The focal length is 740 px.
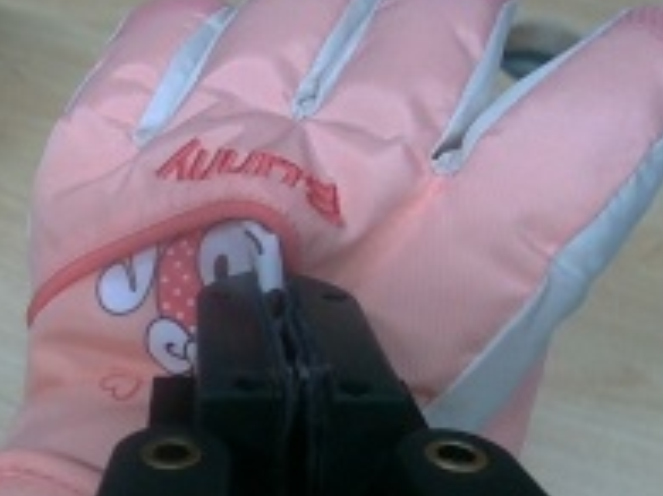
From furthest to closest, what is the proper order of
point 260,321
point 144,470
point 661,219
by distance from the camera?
point 661,219
point 260,321
point 144,470

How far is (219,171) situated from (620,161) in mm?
68

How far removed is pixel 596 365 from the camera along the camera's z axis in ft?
0.947

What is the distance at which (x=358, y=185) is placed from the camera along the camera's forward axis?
139 mm

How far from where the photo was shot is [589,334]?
29.7 centimetres

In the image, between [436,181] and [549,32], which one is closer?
[436,181]

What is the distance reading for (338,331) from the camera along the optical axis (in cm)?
9.2

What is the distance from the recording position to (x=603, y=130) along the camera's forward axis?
0.136 metres

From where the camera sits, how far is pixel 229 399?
3.01 inches

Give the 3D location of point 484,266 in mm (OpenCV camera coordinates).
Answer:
(25, 3, 131)

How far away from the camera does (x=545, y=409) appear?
0.276 metres

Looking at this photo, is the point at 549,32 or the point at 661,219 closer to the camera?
the point at 661,219

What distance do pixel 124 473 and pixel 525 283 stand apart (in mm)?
83

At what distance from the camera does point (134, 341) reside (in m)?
0.134

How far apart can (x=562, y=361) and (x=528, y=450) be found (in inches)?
1.54

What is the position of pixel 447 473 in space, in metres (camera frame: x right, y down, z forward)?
(0.010, 0.021, 0.070)

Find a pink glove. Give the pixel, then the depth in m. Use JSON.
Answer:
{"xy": [362, 188], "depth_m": 0.139}
